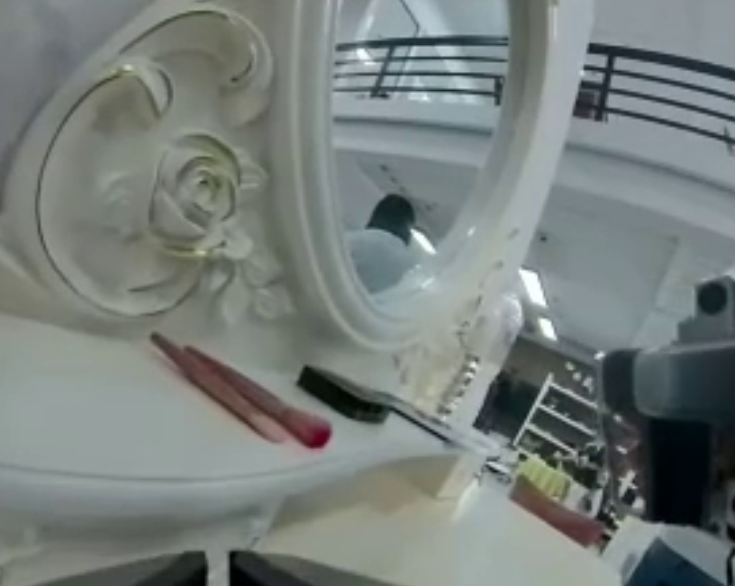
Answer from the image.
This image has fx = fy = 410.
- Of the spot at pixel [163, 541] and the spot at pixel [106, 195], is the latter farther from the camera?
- yep
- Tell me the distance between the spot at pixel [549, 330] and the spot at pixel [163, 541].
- about 592.7 cm
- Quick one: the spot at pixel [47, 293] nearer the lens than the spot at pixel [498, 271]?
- yep
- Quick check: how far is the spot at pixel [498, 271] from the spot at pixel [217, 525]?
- about 62.4 cm
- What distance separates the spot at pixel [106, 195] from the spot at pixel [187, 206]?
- about 4.3 cm
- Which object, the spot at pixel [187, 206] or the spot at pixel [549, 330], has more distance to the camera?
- the spot at pixel [549, 330]
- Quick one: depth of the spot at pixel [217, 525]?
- about 14.2 cm
